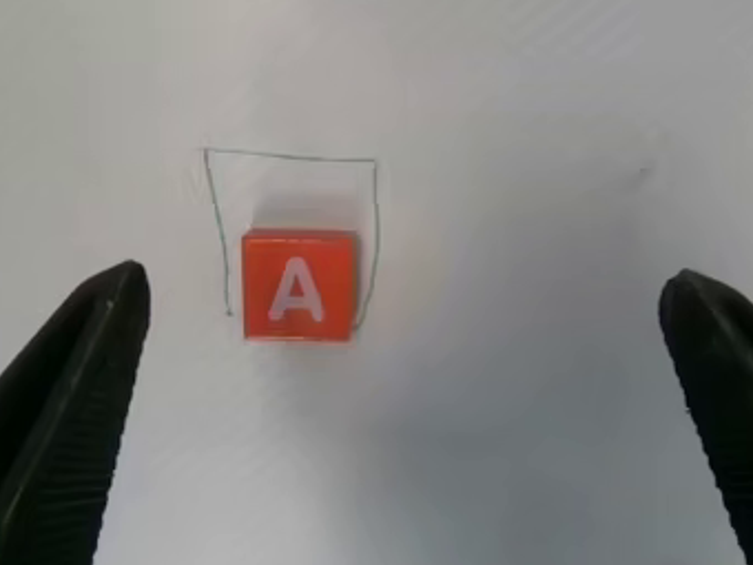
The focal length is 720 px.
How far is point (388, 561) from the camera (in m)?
0.230
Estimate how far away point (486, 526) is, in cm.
22.5
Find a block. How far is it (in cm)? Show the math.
Position in the image: (300, 262)
Opposite edges: (244, 285), (355, 285)
Apparent size = 355 - 244 = 111 px
Actual size: about 3.0 cm
Depth = focal length * actual size / apparent size = 720 * 3.0 / 111 = 19.5 cm
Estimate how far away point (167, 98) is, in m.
0.200
